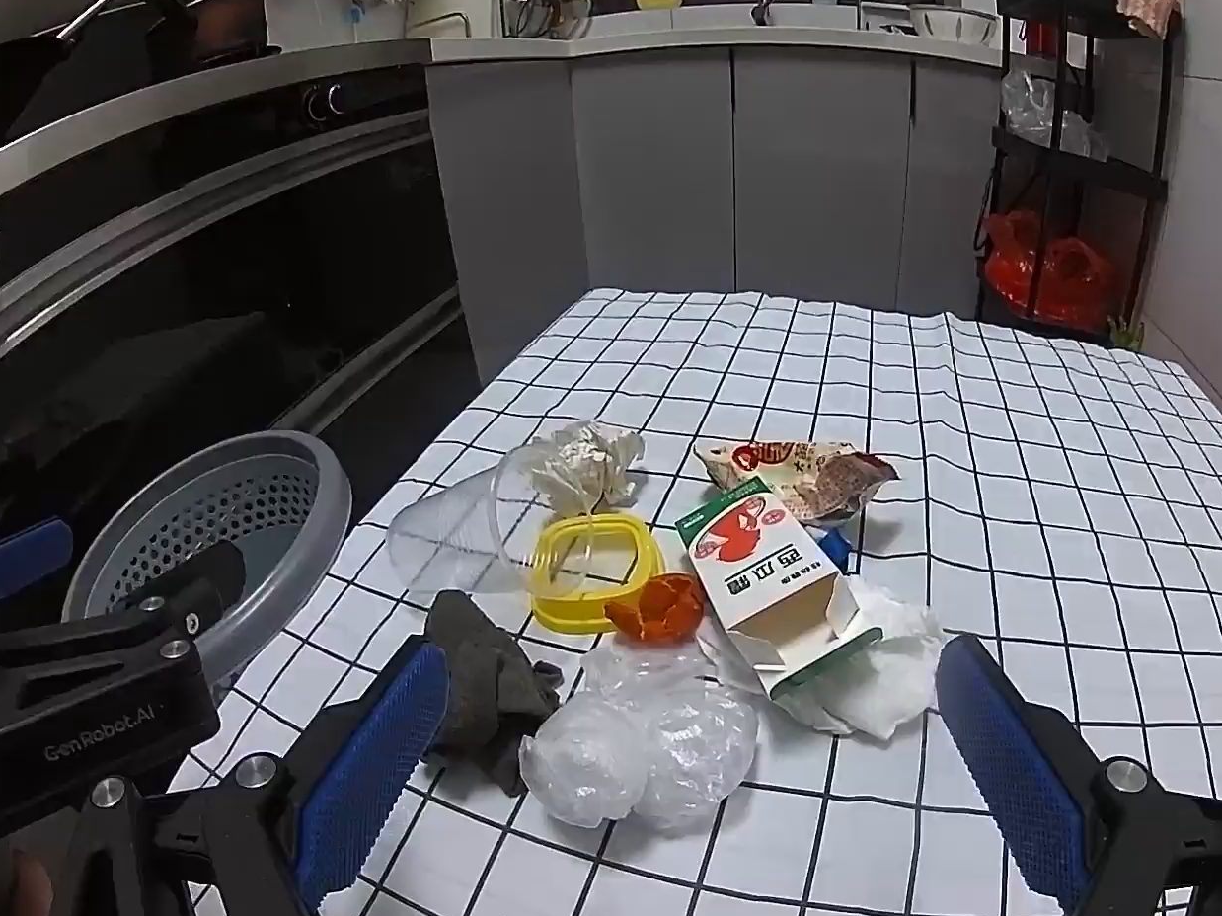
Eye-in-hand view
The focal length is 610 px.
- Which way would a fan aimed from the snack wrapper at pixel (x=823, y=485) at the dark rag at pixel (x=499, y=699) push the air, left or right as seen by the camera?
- left
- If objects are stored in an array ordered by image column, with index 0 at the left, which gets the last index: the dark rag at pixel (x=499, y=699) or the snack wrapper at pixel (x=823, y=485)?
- the snack wrapper
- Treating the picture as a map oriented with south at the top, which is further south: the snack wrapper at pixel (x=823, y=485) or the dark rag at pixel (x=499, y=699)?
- the snack wrapper
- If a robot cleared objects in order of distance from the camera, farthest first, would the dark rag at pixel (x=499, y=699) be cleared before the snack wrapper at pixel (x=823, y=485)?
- no
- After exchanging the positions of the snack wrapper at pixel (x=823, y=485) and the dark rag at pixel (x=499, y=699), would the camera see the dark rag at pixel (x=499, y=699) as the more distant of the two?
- yes
